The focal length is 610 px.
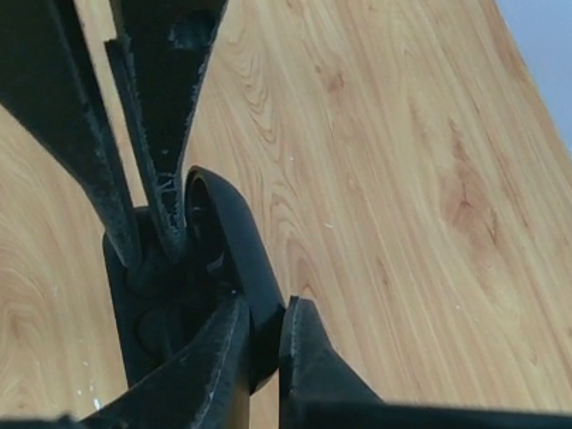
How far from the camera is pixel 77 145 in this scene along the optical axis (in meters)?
0.112

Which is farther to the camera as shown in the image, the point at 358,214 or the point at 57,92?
the point at 358,214

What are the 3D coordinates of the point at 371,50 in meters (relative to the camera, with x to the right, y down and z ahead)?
(0.082, -0.157, 0.592)

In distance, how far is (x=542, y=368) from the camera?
0.496 metres

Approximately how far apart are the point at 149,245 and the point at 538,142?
0.550m

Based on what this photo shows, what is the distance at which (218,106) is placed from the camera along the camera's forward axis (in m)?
0.503

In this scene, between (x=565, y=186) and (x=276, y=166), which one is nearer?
(x=276, y=166)

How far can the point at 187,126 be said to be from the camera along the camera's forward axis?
0.118m

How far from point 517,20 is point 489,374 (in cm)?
39.7

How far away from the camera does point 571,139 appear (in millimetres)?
619

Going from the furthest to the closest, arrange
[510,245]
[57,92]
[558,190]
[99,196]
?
[558,190] → [510,245] → [99,196] → [57,92]

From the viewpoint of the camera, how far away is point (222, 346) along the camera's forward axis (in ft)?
0.350

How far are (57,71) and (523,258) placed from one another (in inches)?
20.28

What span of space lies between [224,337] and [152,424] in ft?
0.126

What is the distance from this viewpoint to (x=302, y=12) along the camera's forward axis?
0.584m

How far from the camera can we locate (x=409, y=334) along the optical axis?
1.539ft

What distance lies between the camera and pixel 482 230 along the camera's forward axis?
1.772 feet

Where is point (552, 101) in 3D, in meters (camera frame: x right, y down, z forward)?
(0.277, -0.117, 0.636)

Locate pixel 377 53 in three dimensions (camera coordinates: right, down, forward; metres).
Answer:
(0.088, -0.155, 0.593)

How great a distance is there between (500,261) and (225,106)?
272 millimetres

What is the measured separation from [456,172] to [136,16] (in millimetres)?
503

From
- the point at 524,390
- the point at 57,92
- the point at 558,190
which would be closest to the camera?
the point at 57,92
